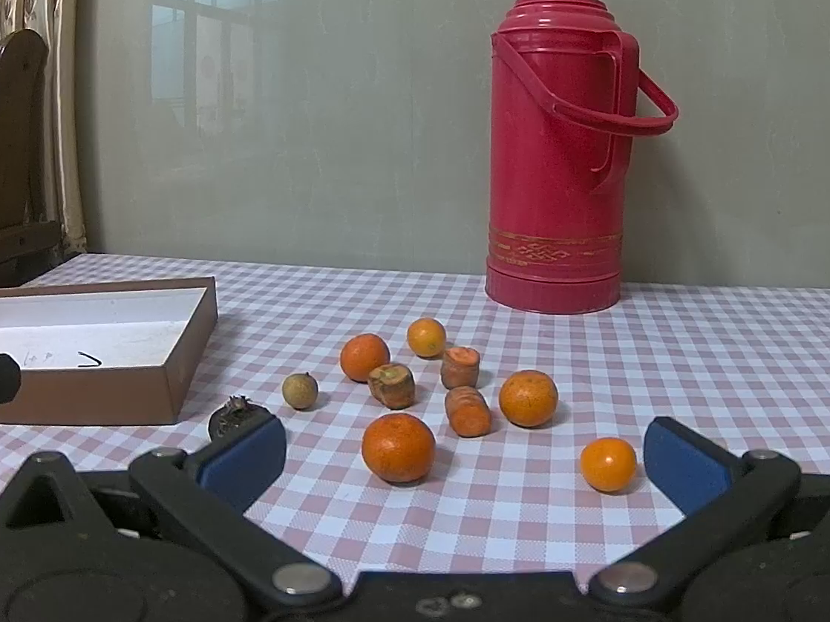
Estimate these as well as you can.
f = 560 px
> To keep a tool well away from the small brown fruit at (391, 383), on which side of the small orange at (527, 396) should it wait, left or right in the image?
Right.
> With the camera looking straight north, which compass direction, west or east, leads from the small brown fruit at (391, 383) toward the small orange at (527, 396)?
East.
